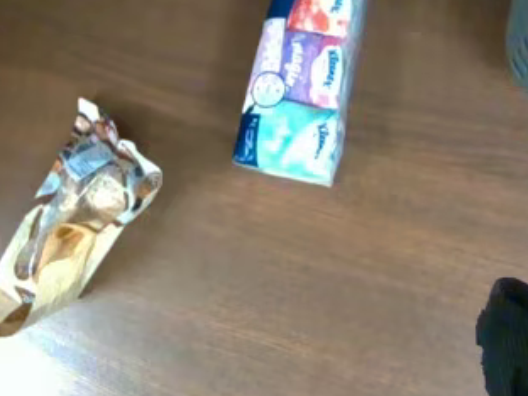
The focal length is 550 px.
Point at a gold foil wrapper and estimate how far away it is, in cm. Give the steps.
Location: (100, 187)
Opposite edges: (5, 335), (121, 140)
Span in the image = √((121 - 5)² + (335 - 140)²) = 227 px
True span ≈ 17.7 cm
Distance from the camera = focal length × true span / span in the image = 550 × 17.7 / 227 = 42.9 cm
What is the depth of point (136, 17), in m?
0.509
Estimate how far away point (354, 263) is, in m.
0.426
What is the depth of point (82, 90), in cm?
51.1
